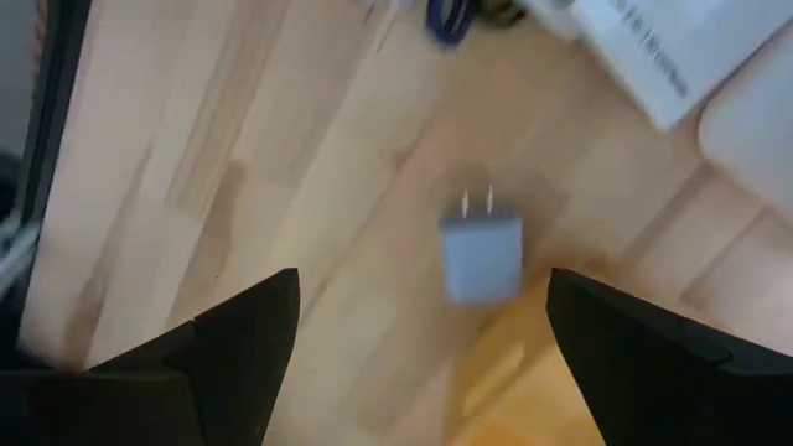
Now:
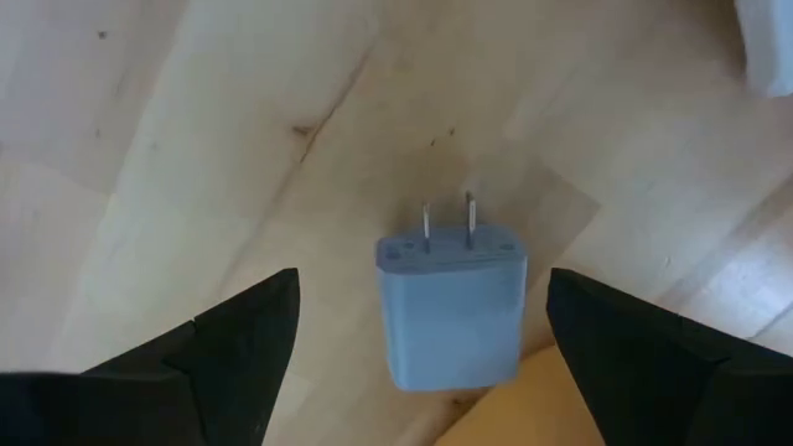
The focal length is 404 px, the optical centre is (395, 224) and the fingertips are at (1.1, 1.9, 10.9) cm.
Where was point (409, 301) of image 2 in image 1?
[458, 246]
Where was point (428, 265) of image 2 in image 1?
[467, 227]
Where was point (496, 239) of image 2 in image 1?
[505, 213]
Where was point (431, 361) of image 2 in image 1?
[471, 282]
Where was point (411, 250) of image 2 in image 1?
[459, 221]
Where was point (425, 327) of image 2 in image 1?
[466, 265]
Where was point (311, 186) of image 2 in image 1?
[403, 186]
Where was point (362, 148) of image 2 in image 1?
[431, 165]
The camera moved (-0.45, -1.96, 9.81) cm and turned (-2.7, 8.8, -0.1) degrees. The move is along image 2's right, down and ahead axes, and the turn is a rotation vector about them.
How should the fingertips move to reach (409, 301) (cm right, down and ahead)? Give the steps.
In image 1: (458, 246)
Lens distortion: small
Corrected for the turn = (458, 246) rotated by (2.7, -8.8, 0.1) degrees = (395, 227)
Disparity in y = 227 - 301 = -74 px
Pixels from centre = 227 - 224 = 3 px
Depth = (focal length × move down - pixels from centre × move ahead) / disparity = (404 × (-1.96) - 3 × 9.81) / (-74) = (-791.84 - 29.43) / (-74) = -821.27 / (-74) = 11.1 cm
Right of the camera = (x - centre x) × depth / focal length = (409 - 395) × 11.1 / 404 = 0.4 cm
Down from the camera = (y - centre y) × depth / focal length = (301 - 224) × 11.1 / 404 = 2.1 cm
From the fingertips = (right, down, depth) - fingertips = (0.4, 2.1, 11.1) - (1.1, 1.9, 10.9) = (-0.7, 0.2, 0.2) cm
If I closed now, would that point be between the fingertips? yes
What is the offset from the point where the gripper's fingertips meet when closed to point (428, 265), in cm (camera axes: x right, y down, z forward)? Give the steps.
In image 1: (467, 227)
Lens distortion: small
Corrected for the turn = (467, 227) rotated by (2.7, -8.8, 0.1) degrees = (404, 208)
Disparity in y = 208 - 265 = -57 px
Pixels from centre = 208 - 224 = -16 px
Depth = (focal length × move down - pixels from centre × move ahead) / disparity = (404 × (-1.96) - (-16) × 9.81) / (-57) = (-791.84 - (-156.96)) / (-57) = -634.88 / (-57) = 11.1 cm
Right of the camera = (x - centre x) × depth / focal length = (428 - 395) × 11.1 / 404 = 0.9 cm
Down from the camera = (y - centre y) × depth / focal length = (265 - 224) × 11.1 / 404 = 1.1 cm
From the fingertips = (right, down, depth) - fingertips = (0.9, 1.1, 11.1) - (1.1, 1.9, 10.9) = (-0.2, -0.8, 0.2) cm
If I closed now, would that point be between the fingertips? yes
